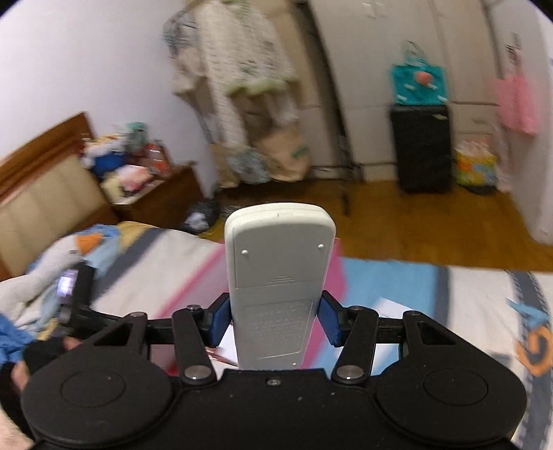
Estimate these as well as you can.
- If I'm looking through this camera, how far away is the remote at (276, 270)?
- Its depth is about 10.7 cm.
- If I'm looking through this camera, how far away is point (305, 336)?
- Its depth is about 13.4 cm.
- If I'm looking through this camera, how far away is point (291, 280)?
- Its depth is about 11.1 cm.
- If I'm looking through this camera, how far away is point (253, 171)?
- Its depth is about 161.6 cm.
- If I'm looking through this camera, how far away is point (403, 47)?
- Its depth is about 98.7 cm.
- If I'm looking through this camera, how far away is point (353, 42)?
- Its depth is about 107.7 cm.
